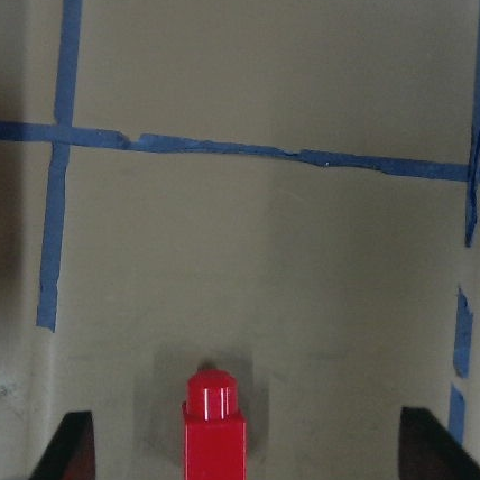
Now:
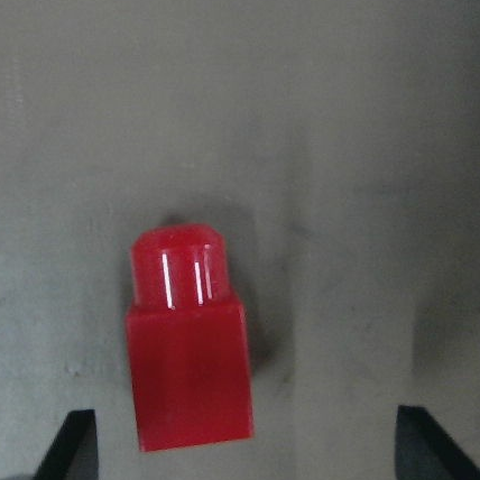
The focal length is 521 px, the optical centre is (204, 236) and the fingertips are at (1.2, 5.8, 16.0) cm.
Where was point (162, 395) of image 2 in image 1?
[199, 466]
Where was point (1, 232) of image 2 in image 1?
[112, 365]
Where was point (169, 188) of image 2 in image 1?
[207, 347]
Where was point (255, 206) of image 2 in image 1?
[253, 361]
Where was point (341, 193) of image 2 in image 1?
[300, 357]
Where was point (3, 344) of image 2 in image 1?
[106, 429]
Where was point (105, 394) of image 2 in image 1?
[159, 461]
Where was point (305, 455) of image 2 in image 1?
out of view
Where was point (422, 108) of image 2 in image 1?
[346, 313]
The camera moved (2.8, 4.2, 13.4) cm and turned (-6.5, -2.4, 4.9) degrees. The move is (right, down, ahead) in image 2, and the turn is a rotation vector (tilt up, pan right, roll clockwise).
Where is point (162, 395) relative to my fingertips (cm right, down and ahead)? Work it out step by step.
Match in image 1: (199, 466)
Lens distortion: small
Corrected for the turn = (199, 466) rotated by (6.5, 2.4, -4.9) degrees = (237, 397)
Shift in x = 237 - 162 = 75 px
Pixels from centre = 237 - 204 = 33 px
Depth = (focal length × move right - pixels from centre × move ahead) / shift = (521 × 2.8 - 33 × 13.4) / 75 = (1458.8 - 442.2) / 75 = 1016.6 / 75 = 13.6 cm
Right of the camera = (x - centre x) × depth / focal length = (162 - 204) × 13.6 / 521 = -1.1 cm
Down from the camera = (y - centre y) × depth / focal length = (395 - 236) × 13.6 / 521 = 4.2 cm
From the fingertips = (right, down, depth) - fingertips = (-1.1, 4.2, 13.6) - (1.2, 5.8, 16.0) = (-2.3, -1.6, -2.4) cm
Between the fingers? no
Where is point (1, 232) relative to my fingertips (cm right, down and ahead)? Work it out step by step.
Match in image 1: (112, 365)
Lens distortion: small
Corrected for the turn = (112, 365) rotated by (6.5, 2.4, -4.9) degrees = (145, 309)
Shift in x = 145 - 1 = 144 px
Pixels from centre = 145 - 204 = -59 px
Depth = (focal length × move right - pixels from centre × move ahead) / shift = (521 × 2.8 - (-59) × 13.4) / 144 = (1458.8 - (-790.6)) / 144 = 2249.4 / 144 = 15.6 cm
Right of the camera = (x - centre x) × depth / focal length = (1 - 204) × 15.6 / 521 = -6.1 cm
Down from the camera = (y - centre y) × depth / focal length = (232 - 236) × 15.6 / 521 = -0.1 cm
From the fingertips = (right, down, depth) - fingertips = (-6.1, -0.1, 15.6) - (1.2, 5.8, 16.0) = (-7.3, -5.9, -0.4) cm
Between the fingers? no
